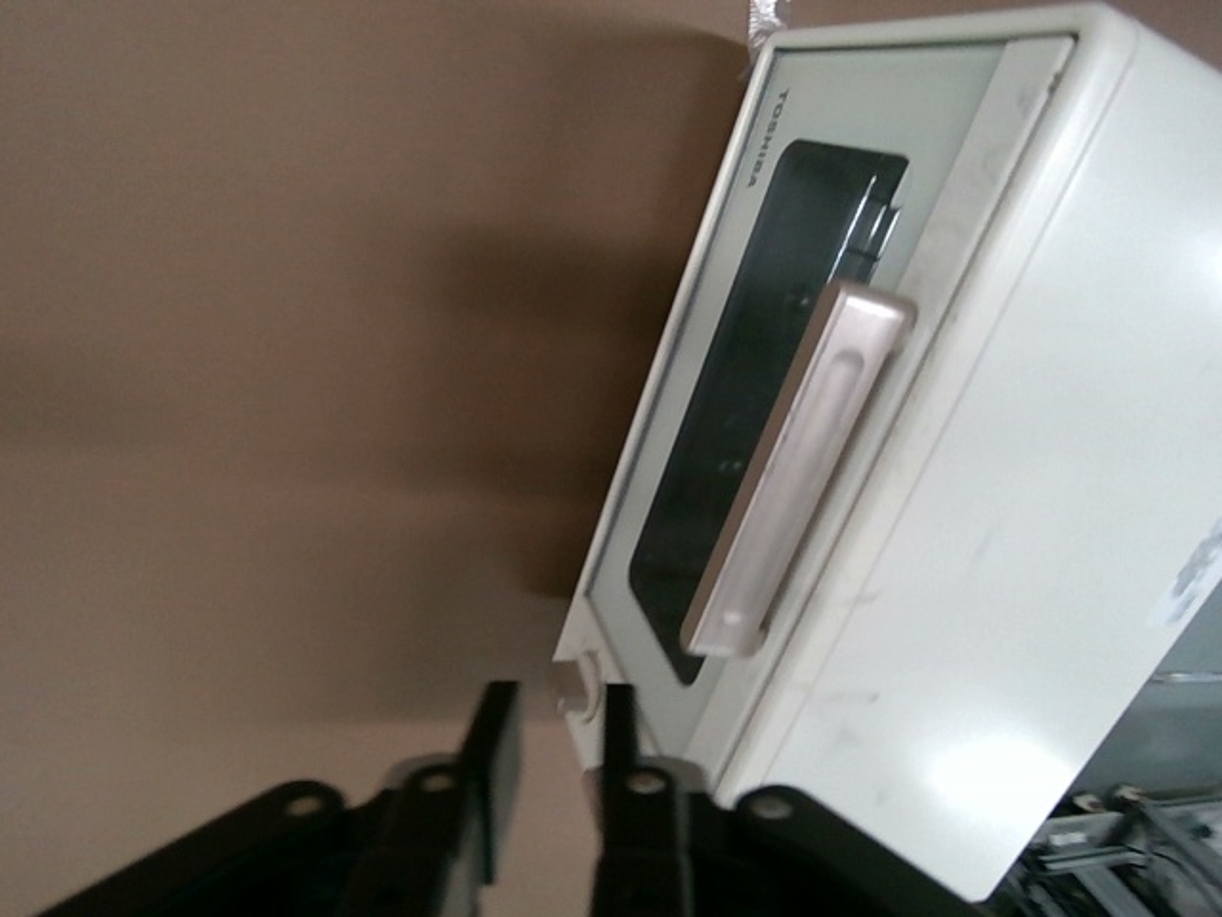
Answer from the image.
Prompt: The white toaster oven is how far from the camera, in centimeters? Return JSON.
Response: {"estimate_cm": 22.4}

